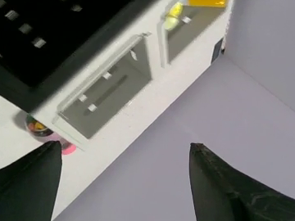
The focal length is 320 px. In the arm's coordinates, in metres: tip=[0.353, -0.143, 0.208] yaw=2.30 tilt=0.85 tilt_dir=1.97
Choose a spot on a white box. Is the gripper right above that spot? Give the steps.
White box: at (118, 81)
Going straight down, the gripper lands at: (40, 73)
Gap right in the picture ~ 0.062 m
Gap up in the picture ~ -0.100 m
Picture right, in the arm's axes = (cos(yaw), sin(yaw)) = (cos(2.30), sin(2.30)) = (-0.666, 0.746)
Picture up, in the arm's axes = (-sin(yaw), cos(yaw)) = (-0.746, -0.666)
Move = gap right * picture right + gap up * picture up = 0.062 * (-0.666, 0.746) + (-0.100) * (-0.746, -0.666) = (0.033, 0.113) m
Goal = tip + move = (0.353, -0.143) + (0.033, 0.113) = (0.386, -0.030) m
Length of the move = sqrt(0.033**2 + 0.113**2) = 0.118 m
Lined up (within 0.02 m)? 0.118 >= 0.02, so no
